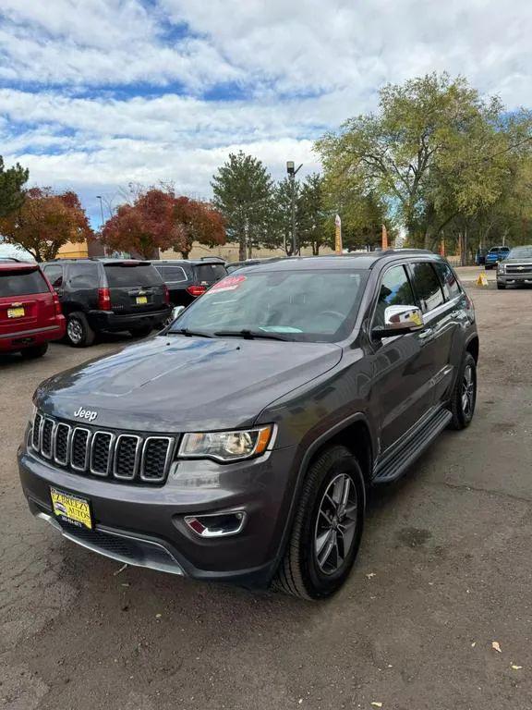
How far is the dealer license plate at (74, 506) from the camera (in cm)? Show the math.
Endpoints: (51, 488), (90, 529)
Physical span ≈ 27.0 cm
Span in pixels = sqrt((90 - 51)^2 + (529 - 488)^2) = 57 px
Focal length ≈ 530 px
Depth = focal length * physical span / span in pixels = 530 * 27.0 / 57 = 251.1 cm
